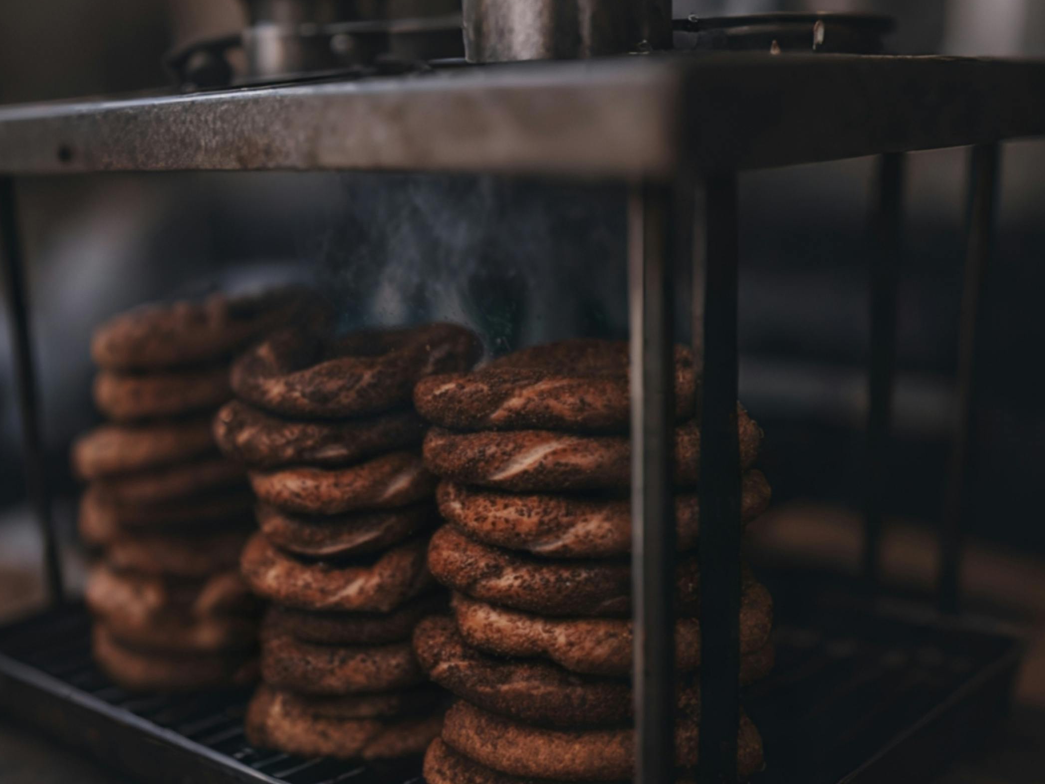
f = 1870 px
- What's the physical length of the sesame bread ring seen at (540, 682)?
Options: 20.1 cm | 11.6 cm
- 11.6 cm
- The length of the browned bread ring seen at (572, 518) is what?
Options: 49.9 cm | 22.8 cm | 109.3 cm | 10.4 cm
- 10.4 cm
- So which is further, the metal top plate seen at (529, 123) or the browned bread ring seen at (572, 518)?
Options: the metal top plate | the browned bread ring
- the browned bread ring
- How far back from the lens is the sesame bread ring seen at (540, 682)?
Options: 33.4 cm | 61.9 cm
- 61.9 cm
